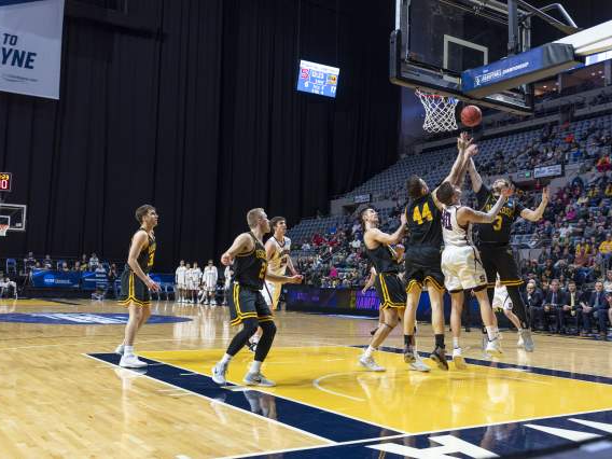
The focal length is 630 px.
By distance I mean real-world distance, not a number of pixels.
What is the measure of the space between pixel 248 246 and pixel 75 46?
2174cm

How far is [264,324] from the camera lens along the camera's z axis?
5.56m

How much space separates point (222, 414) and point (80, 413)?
3.17ft

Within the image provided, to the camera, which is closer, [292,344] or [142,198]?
[292,344]

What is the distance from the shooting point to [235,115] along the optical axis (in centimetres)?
2759

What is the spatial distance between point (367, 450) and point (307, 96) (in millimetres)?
26973

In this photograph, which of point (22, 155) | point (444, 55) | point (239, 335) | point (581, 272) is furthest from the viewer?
point (22, 155)

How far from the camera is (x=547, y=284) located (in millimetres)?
13356

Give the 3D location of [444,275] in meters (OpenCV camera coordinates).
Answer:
(1.51, 0.50, 6.77)

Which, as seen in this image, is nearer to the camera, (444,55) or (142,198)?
(444,55)

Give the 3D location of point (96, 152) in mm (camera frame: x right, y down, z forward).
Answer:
(-8239, -3031, 24770)

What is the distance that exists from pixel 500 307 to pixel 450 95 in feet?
15.1

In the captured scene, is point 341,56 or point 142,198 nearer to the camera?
point 142,198

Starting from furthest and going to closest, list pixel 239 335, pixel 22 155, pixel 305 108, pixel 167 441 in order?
pixel 305 108 → pixel 22 155 → pixel 239 335 → pixel 167 441

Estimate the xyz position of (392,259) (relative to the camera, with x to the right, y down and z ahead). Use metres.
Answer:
(0.92, 0.32, 6.65)

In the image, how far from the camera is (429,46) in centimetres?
890

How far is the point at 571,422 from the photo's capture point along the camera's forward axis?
4.21 m

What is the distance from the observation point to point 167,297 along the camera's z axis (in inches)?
952

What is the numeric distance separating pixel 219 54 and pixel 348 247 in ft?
33.4

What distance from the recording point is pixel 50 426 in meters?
3.95

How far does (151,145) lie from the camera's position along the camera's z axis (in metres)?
25.8

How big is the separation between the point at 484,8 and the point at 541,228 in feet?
31.9

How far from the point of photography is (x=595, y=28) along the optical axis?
6.00 metres
